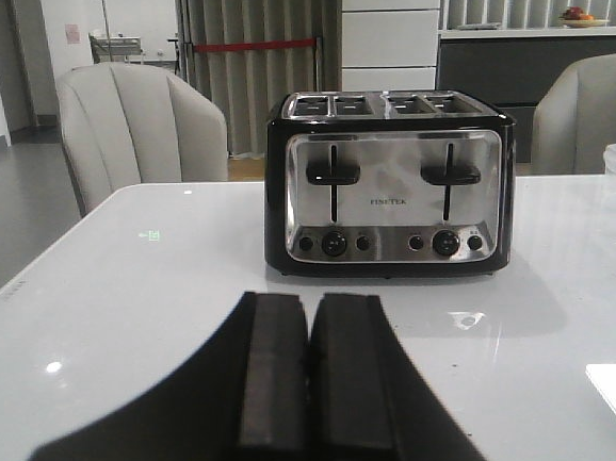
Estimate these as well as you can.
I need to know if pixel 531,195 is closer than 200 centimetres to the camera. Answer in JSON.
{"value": true}
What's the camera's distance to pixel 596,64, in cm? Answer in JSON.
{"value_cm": 158}
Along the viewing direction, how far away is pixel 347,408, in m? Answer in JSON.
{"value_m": 0.08}
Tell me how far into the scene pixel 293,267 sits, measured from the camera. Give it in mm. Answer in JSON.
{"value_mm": 558}
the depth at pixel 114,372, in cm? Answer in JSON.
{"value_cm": 43}
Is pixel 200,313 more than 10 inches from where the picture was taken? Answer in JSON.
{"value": true}
